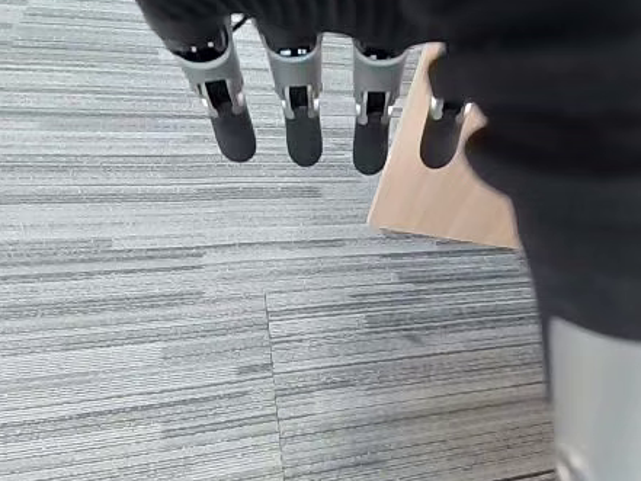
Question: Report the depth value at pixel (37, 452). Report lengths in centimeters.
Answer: About 40.2 cm.

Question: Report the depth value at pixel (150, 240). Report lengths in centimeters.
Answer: About 55.0 cm.

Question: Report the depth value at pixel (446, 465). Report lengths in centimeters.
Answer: About 44.6 cm.

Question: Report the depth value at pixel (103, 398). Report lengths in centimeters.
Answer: About 43.4 cm.

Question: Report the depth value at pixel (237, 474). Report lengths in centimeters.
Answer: About 41.4 cm.

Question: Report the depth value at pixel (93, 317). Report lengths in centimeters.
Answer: About 48.1 cm.

